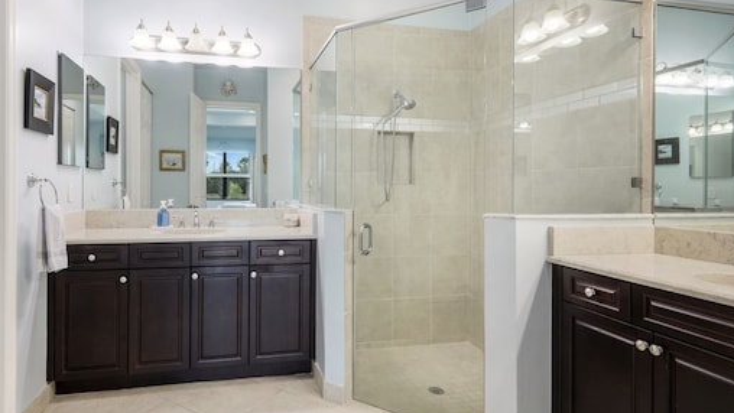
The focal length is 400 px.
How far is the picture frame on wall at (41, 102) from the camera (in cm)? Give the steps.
Edges: (39, 73), (38, 132)
Real size ~ 30.3 cm
Size in pixels = sqrt((39 - 38)**2 + (132 - 73)**2) = 59 px
Distance from the camera = focal length * real size / size in pixels = 400 * 30.3 / 59 = 205.4 cm
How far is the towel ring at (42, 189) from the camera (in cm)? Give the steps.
Edges: (32, 175), (55, 206)
Real size ~ 20.5 cm
Size in pixels = sqrt((55 - 32)**2 + (206 - 175)**2) = 39 px
Distance from the camera = focal length * real size / size in pixels = 400 * 20.5 / 39 = 210.3 cm
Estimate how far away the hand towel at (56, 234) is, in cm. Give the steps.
Edges: (53, 204), (56, 272)
Real size ~ 34.2 cm
Size in pixels = sqrt((56 - 53)**2 + (272 - 204)**2) = 68 px
Distance from the camera = focal length * real size / size in pixels = 400 * 34.2 / 68 = 201.2 cm
